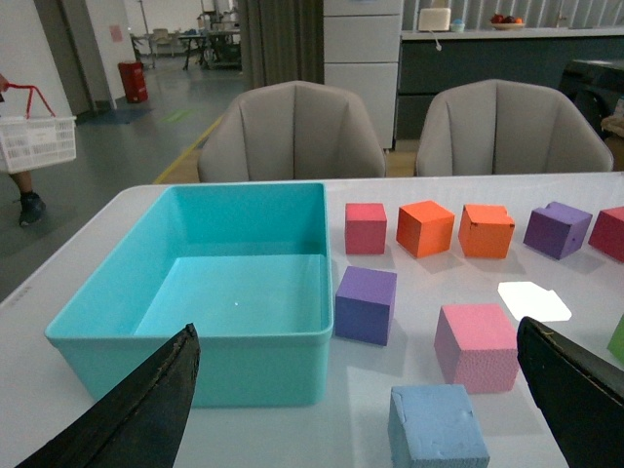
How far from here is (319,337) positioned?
12.11 inches

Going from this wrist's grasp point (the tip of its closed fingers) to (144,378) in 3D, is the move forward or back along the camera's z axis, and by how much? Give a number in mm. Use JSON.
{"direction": "back", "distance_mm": 24}

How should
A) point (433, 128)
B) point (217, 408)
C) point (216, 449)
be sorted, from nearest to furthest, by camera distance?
point (216, 449)
point (217, 408)
point (433, 128)

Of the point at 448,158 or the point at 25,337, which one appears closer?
the point at 25,337

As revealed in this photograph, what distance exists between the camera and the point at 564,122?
0.989 metres

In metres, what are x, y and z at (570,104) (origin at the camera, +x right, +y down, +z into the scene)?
(0.672, -0.350, 1.000)

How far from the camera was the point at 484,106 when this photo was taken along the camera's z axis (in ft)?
3.410

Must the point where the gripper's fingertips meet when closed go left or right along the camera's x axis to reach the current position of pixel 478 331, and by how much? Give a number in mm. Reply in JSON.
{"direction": "right", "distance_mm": 144}

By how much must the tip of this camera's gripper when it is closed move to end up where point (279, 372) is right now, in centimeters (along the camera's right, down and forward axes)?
(-3.7, 9.2, 23.0)

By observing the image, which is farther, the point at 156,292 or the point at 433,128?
the point at 433,128

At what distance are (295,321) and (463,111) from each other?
0.828 metres

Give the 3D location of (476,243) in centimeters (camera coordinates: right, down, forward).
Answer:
(23.9, 0.5, 56.3)

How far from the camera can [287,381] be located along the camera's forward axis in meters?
0.339

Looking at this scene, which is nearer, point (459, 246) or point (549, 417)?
point (549, 417)

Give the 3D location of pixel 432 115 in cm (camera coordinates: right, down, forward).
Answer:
(32.1, -33.1, 103.3)

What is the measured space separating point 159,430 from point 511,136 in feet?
3.811

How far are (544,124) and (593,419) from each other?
44.87 inches

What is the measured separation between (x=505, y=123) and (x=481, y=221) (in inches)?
25.22

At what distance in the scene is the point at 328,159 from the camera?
3.416 ft

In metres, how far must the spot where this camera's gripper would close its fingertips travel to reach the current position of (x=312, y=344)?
0.218

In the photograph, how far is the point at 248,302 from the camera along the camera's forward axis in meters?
0.508

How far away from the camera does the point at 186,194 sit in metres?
0.591

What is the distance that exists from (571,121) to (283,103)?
29.35 inches

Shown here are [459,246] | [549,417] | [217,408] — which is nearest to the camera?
[549,417]

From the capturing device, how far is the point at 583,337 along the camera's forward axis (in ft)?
1.423

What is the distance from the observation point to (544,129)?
1.013m

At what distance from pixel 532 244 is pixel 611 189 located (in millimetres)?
351
